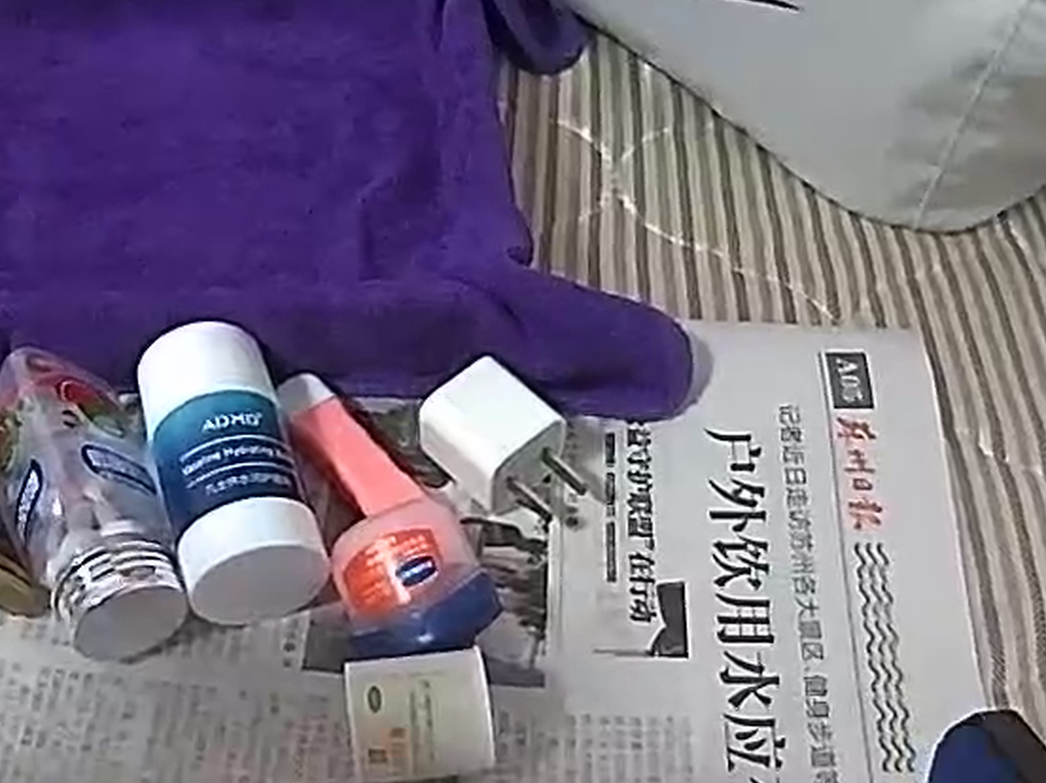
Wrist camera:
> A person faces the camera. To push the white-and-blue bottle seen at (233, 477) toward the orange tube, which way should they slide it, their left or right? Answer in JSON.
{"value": "left"}
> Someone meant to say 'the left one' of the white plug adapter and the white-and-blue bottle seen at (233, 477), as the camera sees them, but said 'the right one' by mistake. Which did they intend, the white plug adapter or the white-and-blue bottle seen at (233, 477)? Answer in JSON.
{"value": "the white-and-blue bottle"}
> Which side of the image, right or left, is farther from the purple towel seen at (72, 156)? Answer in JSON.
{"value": "right"}
